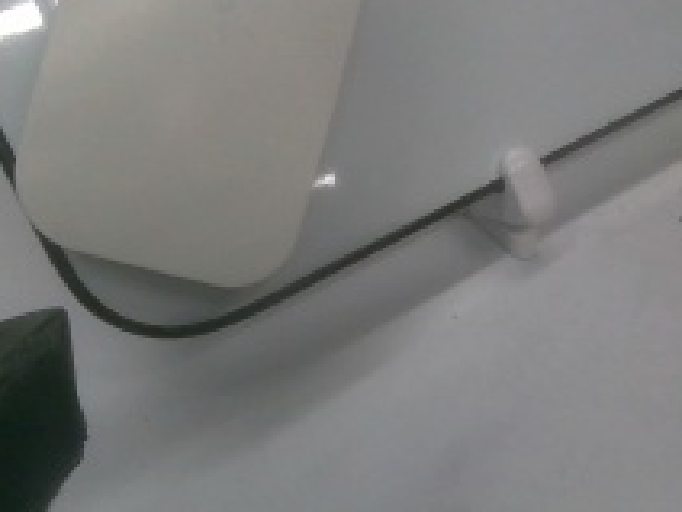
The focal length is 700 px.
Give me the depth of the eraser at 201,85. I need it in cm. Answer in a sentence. The eraser at 201,85 lies at roughly 15.7 cm from the camera.
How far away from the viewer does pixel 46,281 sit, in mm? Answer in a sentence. In camera coordinates, pixel 46,281 has a depth of 224 mm.
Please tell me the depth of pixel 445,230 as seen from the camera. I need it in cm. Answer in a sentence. In camera coordinates, pixel 445,230 has a depth of 23.4 cm.
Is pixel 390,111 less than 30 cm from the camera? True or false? true
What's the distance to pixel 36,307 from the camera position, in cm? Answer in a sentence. In this image, the depth of pixel 36,307 is roughly 21.7 cm.
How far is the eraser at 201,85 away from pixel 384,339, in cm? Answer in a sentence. The distance separating the eraser at 201,85 and pixel 384,339 is roughly 9.0 cm.
